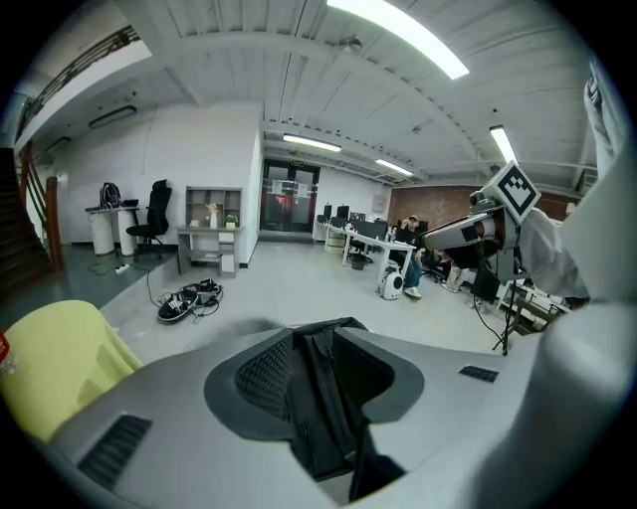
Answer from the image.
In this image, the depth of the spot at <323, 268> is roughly 2.94 m.
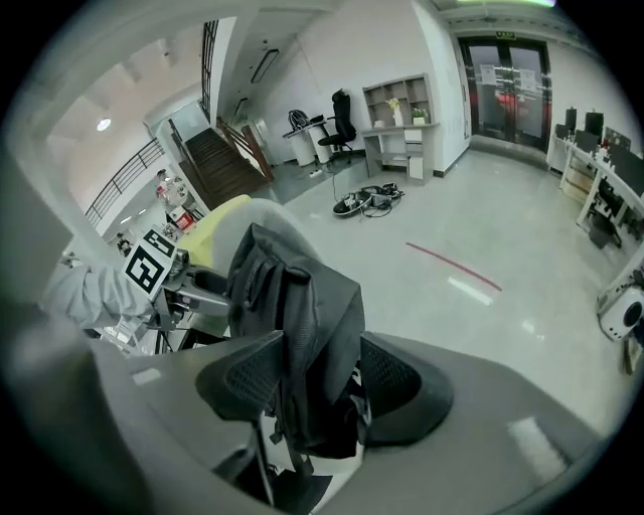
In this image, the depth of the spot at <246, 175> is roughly 3.16 m.
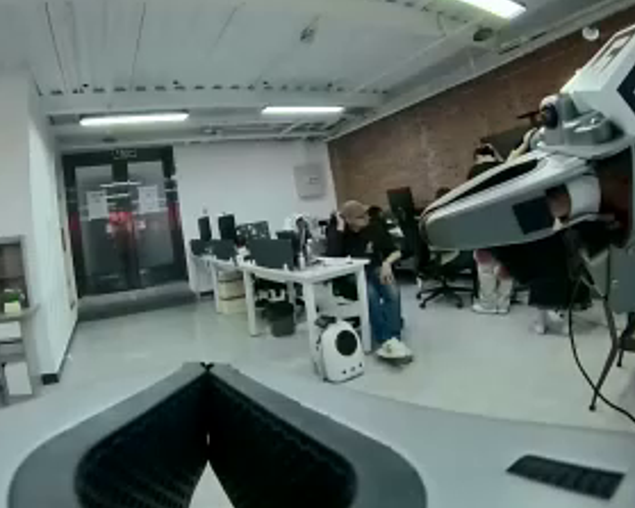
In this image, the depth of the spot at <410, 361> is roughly 2.70 m.
